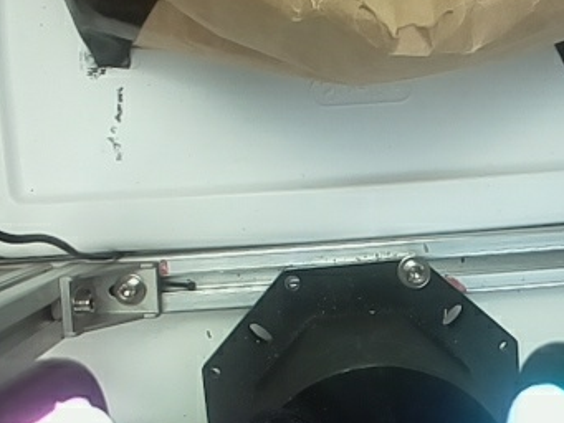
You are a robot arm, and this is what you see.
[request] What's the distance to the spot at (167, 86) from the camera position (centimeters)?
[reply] Seen from the camera, the spot at (167, 86) lies at a depth of 27.0 cm.
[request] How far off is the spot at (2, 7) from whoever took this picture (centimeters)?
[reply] The spot at (2, 7) is at a depth of 26.5 cm.
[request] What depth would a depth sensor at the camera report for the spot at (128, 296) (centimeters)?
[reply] The photo places the spot at (128, 296) at a depth of 25.9 cm.
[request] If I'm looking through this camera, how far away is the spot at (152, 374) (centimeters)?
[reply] The spot at (152, 374) sits 26.9 cm from the camera.
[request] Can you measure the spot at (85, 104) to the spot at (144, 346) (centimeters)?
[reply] The segment joining the spot at (85, 104) and the spot at (144, 346) has a length of 12.2 cm.
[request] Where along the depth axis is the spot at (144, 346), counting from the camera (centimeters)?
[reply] Judging by eye, the spot at (144, 346) is 26.9 cm from the camera.
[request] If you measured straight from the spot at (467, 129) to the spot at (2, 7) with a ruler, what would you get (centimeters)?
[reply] The 3D distance between the spot at (467, 129) and the spot at (2, 7) comes to 24.2 cm.
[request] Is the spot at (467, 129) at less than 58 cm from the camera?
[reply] yes
